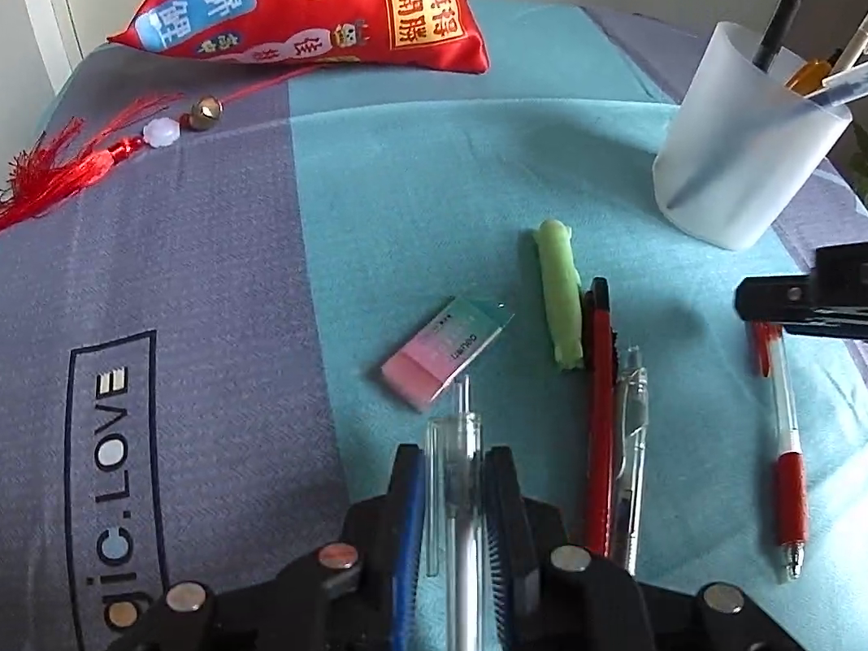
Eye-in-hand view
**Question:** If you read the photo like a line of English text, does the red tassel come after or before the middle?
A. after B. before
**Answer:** B

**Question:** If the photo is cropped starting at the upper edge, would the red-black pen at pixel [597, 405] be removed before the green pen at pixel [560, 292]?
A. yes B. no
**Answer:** B

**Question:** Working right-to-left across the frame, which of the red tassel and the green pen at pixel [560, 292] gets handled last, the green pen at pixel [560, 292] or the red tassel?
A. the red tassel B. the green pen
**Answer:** A

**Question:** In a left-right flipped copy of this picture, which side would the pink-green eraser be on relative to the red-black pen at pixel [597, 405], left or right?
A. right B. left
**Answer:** A

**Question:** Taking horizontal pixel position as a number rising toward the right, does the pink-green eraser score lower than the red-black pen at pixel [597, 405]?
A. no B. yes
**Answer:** B

